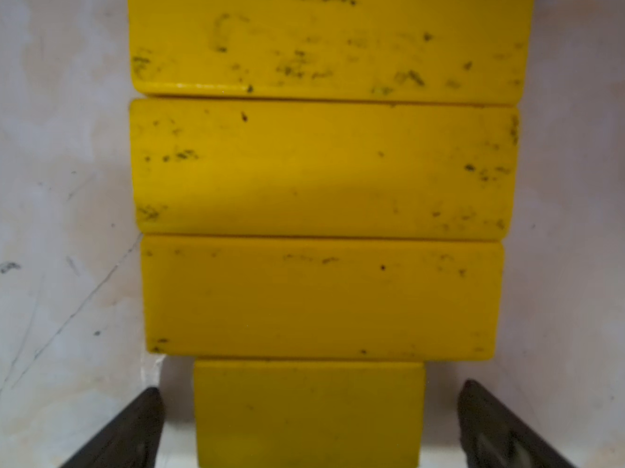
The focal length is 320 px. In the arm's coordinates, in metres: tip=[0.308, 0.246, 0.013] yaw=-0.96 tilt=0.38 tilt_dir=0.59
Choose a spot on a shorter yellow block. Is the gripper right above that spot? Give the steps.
Shorter yellow block: at (308, 415)
Spot straight below the gripper: (304, 411)
Gap right in the image ≈ 0.002 m
Gap up in the image ≈ 0.006 m
Image right, in the arm's axes = (cos(yaw), sin(yaw)) = (cos(-0.96), sin(-0.96)) = (0.574, -0.819)
Image up, in the arm's axes = (-sin(yaw), cos(yaw)) = (0.819, 0.574)
Move = gap right · image right + gap up · image up = 0.002 · (0.574, -0.819) + 0.006 · (0.819, 0.574) = (0.006, 0.002) m
Target = tip + move = (0.308, 0.246) + (0.006, 0.002) = (0.314, 0.248) m
Distance to move = √(0.006² + 0.002²) = 0.006 m
Lined up (within 0.02 m)? 0.006 < 0.02, so yes
